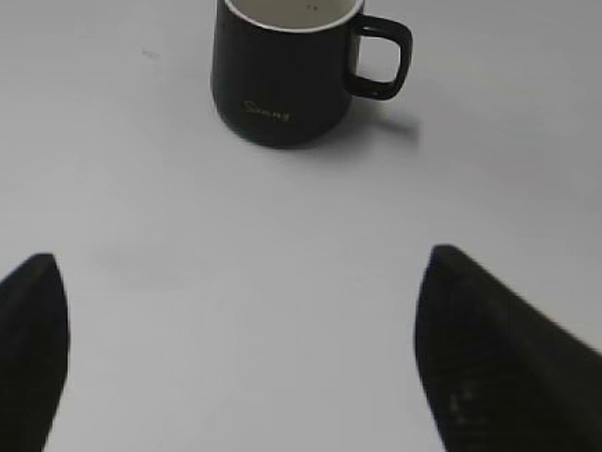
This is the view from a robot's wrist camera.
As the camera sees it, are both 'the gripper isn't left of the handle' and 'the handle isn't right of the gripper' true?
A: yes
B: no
B
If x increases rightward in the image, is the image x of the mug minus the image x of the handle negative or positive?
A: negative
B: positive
A
